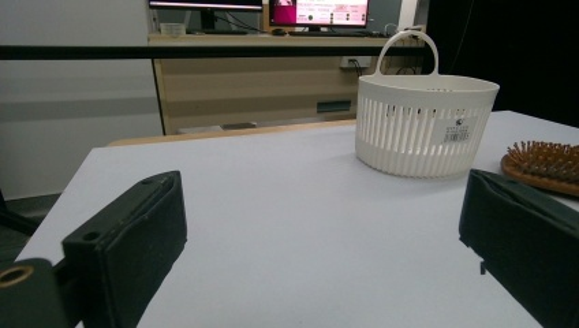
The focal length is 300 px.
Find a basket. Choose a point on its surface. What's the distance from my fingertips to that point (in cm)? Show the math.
Where the fingertips would meet: at (315, 183), depth ≈ 11.4 cm
Basket: at (422, 126), depth ≈ 31.2 cm
Forward = object depth - fingertip depth = 31.2 - 11.4 = 19.8 cm
Right of the fingertips ≈ 13.0 cm
Down from the fingertips ≈ -4.7 cm
Total distance = √(forward² + right² + down²) = √(19.8² + 13.0² + (-4.7)²) = 24.1 cm
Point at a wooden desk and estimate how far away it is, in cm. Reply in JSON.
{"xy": [260, 75], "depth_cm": 147.6}
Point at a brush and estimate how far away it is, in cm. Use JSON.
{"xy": [542, 164], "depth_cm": 33.1}
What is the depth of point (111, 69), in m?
1.231
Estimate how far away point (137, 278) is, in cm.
6.6
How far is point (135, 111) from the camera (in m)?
1.322
